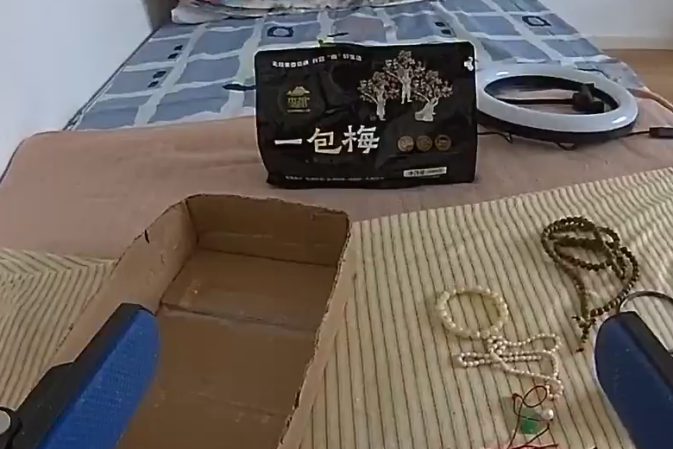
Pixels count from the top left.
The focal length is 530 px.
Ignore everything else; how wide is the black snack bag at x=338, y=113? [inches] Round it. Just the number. 6
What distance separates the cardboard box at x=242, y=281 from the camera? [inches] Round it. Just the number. 18
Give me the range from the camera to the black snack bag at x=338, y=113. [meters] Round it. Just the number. 0.56
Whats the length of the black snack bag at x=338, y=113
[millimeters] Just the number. 234
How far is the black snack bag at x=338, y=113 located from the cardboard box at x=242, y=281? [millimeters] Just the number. 208
